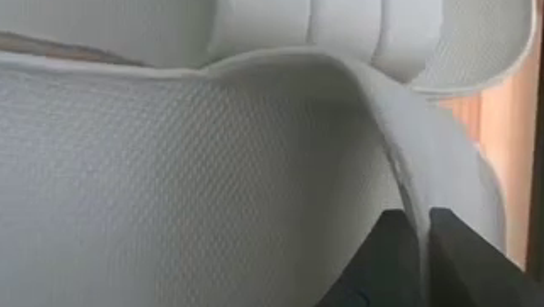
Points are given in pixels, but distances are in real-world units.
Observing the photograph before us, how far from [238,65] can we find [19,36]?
0.06m

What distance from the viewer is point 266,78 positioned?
13.8cm

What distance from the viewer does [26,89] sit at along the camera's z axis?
0.14m

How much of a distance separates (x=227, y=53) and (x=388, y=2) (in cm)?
4.7

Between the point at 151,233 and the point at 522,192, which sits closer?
the point at 151,233

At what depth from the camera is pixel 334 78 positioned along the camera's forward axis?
0.13 m

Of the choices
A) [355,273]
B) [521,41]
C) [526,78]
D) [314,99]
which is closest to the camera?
[355,273]

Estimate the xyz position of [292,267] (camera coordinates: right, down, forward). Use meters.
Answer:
(0.006, 0.029, 0.142)

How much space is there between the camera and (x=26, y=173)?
0.14m

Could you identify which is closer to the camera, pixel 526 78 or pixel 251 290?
pixel 251 290

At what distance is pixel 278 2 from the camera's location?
0.13 meters

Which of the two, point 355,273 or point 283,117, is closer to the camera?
point 355,273

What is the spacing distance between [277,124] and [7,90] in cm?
6.3

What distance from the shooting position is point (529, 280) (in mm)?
71

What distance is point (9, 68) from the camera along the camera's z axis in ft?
0.46

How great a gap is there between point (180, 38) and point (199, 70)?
18 mm

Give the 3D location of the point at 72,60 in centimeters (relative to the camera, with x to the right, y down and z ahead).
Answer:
(-5.0, -2.4, 15.0)

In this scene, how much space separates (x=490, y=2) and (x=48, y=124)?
6.03 inches

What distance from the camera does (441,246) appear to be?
84mm

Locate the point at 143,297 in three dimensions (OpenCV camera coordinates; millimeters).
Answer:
(-31, 35, 143)

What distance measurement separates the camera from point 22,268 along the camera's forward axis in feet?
0.46

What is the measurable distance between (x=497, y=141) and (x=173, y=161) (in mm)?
196

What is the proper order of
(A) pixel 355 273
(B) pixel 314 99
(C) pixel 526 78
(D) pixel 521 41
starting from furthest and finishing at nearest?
1. (C) pixel 526 78
2. (D) pixel 521 41
3. (B) pixel 314 99
4. (A) pixel 355 273
